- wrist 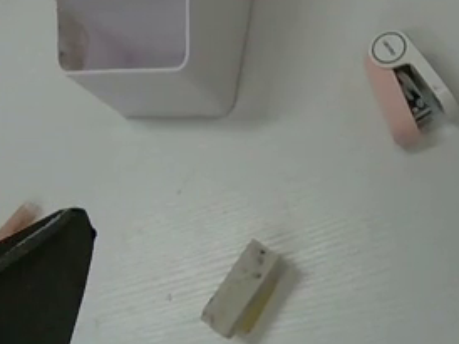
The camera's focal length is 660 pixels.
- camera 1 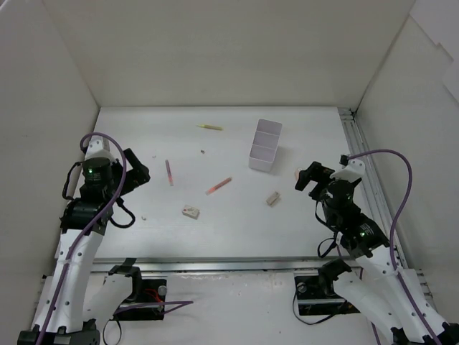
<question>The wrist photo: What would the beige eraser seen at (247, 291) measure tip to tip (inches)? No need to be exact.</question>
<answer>2</answer>
